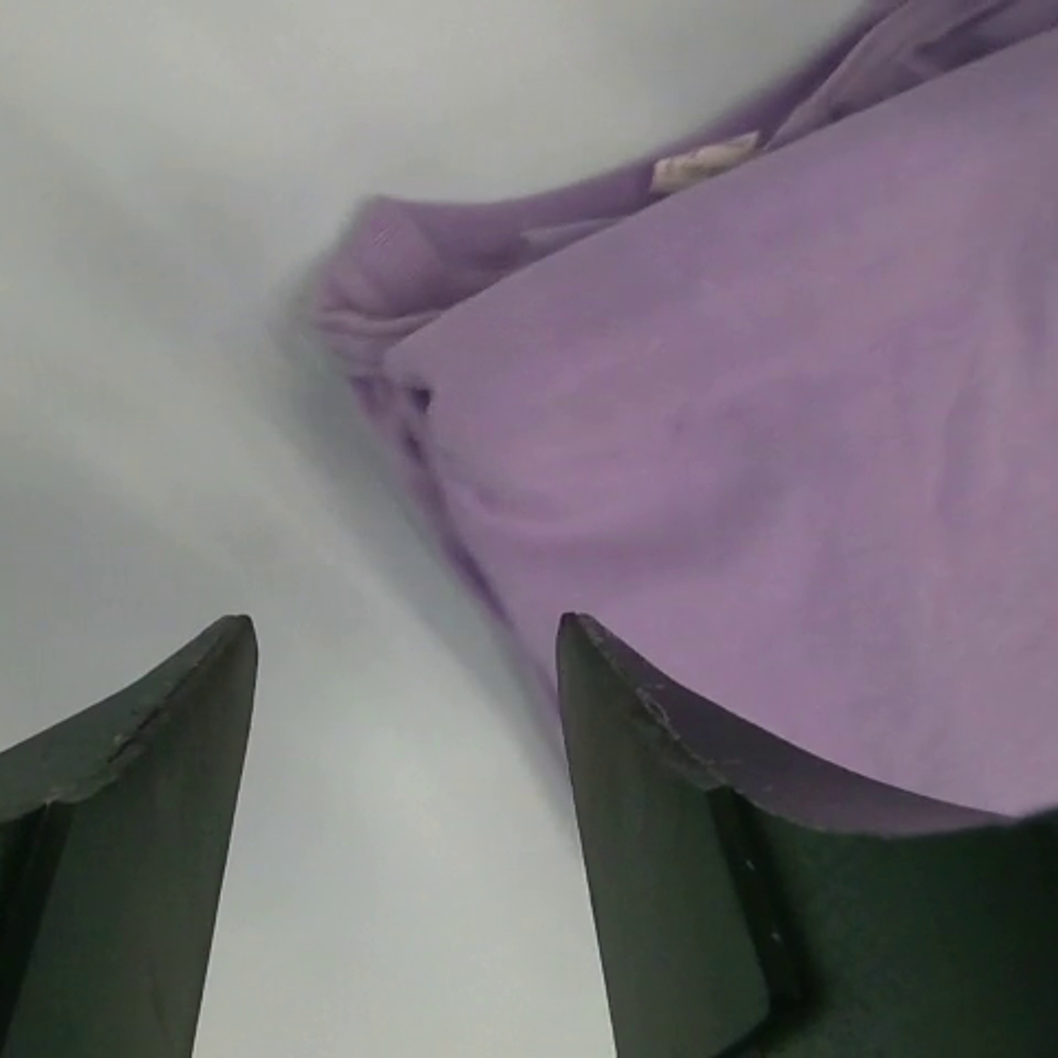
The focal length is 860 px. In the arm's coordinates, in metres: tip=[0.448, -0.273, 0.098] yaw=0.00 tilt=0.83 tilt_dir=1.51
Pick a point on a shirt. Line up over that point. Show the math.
Shirt: pixel (759, 441)
Going straight down, the gripper lands at: (389, 585)
Error right in the picture ~ 0.096 m
Error up in the picture ~ 0.037 m
Picture right, in the arm's axes = (cos(yaw), sin(yaw)) = (cos(0.00), sin(0.00)) = (1.000, 0.000)
Picture up, in the arm's axes = (-sin(yaw), cos(yaw)) = (0.000, 1.000)
Move = error right * picture right + error up * picture up = 0.096 * (1.000, 0.000) + 0.037 * (0.000, 1.000) = (0.096, 0.037) m
Target = tip + move = (0.448, -0.273) + (0.096, 0.037) = (0.544, -0.236) m
Distance to move = sqrt(0.096**2 + 0.037**2) = 0.103 m
Lined up to begin with (within 0.02 m)? 0.103 >= 0.02, so no
